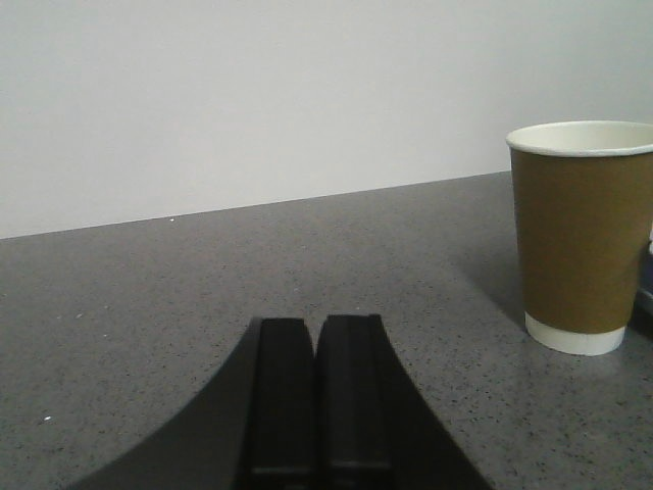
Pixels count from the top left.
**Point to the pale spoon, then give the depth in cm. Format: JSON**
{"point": null, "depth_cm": null}

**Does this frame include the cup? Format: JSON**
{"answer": true}

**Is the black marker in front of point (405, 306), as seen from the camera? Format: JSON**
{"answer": null}

